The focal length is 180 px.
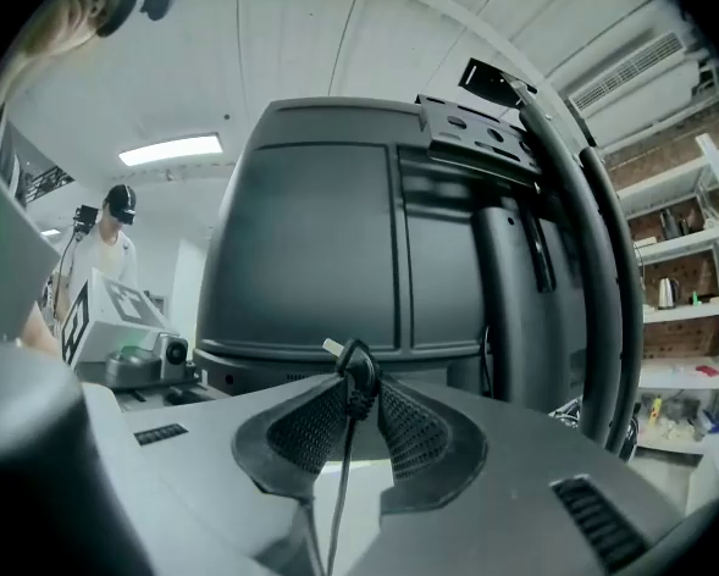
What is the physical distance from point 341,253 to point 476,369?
22.8 cm

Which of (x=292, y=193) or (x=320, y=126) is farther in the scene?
(x=320, y=126)

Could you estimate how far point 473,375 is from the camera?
7.70 inches

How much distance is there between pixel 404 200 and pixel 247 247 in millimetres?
234

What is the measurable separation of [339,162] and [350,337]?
0.264m

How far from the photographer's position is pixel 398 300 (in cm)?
22.0

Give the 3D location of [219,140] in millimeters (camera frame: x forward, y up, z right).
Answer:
(1063, 1208, -1174)

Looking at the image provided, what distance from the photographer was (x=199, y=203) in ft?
8.002

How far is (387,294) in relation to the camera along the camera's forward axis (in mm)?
223

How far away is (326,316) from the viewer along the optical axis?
0.215 metres

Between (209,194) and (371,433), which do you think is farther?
(209,194)

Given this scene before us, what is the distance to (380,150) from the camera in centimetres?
27.1

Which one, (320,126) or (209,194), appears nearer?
(320,126)

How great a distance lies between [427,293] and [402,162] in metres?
0.221

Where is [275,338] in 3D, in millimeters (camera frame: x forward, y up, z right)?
(206, -60, -100)

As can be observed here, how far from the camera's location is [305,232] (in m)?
0.237

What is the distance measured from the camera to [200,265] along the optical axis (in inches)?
132.91

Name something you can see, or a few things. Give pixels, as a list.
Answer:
- thin black cable [348,443]
